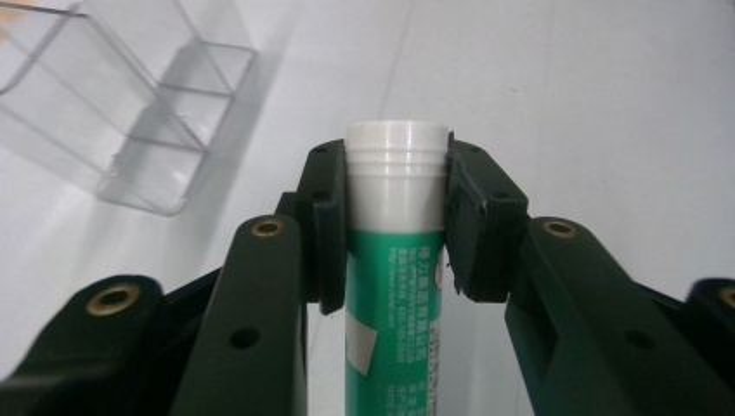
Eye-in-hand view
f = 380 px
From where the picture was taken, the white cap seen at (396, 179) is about nine centimetres away.
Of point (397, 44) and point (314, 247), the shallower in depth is point (314, 247).
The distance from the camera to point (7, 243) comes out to twenty-one centimetres.
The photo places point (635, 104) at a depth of twenty-one centimetres.
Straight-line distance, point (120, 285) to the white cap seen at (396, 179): six centimetres.
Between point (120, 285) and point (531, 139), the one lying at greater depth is point (531, 139).
